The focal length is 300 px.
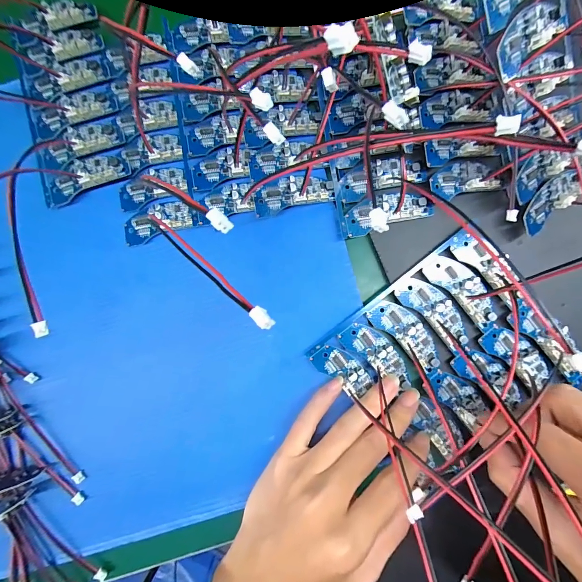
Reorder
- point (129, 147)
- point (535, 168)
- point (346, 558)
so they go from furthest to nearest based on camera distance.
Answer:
point (129, 147) > point (535, 168) > point (346, 558)

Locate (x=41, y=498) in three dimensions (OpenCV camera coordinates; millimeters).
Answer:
(-184, 153, 234)

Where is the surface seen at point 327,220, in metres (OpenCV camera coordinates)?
(0.028, -0.054, 0.228)

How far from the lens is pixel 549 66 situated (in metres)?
0.180

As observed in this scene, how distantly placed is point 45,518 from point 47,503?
0.041ft

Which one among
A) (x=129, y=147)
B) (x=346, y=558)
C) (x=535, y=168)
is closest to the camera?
(x=346, y=558)

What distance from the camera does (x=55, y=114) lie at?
0.231m

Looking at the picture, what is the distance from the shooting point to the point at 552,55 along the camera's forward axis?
17.7 centimetres

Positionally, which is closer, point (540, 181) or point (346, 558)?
point (346, 558)

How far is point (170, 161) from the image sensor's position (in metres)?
0.225

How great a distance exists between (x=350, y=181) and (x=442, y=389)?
0.165 metres

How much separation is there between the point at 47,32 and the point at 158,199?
0.165 m

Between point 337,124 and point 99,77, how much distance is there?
0.605ft

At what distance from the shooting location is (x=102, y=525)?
0.783ft

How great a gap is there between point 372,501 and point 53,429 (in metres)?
0.232

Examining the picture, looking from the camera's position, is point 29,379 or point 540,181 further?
point 29,379

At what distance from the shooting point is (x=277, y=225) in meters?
0.229

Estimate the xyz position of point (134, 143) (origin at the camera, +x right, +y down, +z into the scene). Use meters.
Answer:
(-0.118, -0.112, 0.228)

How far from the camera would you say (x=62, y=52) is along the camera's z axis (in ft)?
0.747

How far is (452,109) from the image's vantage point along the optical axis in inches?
8.28

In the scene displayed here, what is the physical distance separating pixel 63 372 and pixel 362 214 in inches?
10.14

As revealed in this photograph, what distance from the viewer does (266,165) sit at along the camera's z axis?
0.712 ft

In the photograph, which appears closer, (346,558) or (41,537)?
(346,558)
